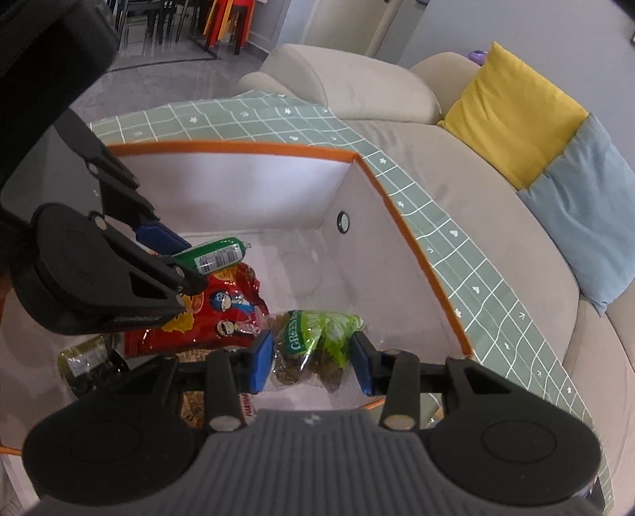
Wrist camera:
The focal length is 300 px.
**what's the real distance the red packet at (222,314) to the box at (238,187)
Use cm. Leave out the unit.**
11.7

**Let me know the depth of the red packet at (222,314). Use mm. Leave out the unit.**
231

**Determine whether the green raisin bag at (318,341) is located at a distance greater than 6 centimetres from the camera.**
Yes

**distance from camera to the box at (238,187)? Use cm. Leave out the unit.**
26.3

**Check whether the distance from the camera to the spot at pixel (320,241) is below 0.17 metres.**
No

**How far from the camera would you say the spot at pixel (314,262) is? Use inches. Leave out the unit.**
12.8

